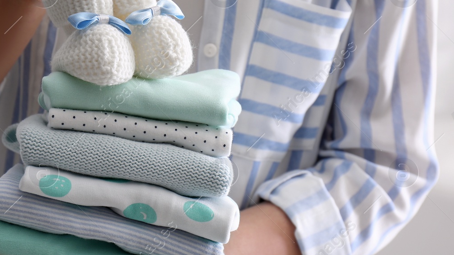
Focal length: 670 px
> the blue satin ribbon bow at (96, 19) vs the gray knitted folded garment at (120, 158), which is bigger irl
The gray knitted folded garment, at its longest.
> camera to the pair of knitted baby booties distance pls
It's roughly 594 millimeters from the lens.
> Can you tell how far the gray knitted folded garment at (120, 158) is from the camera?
It's 600 millimeters away.
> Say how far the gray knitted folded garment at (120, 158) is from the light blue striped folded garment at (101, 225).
Looks like 67 millimeters.
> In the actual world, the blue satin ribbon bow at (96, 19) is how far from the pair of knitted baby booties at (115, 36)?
About 25 millimeters apart.
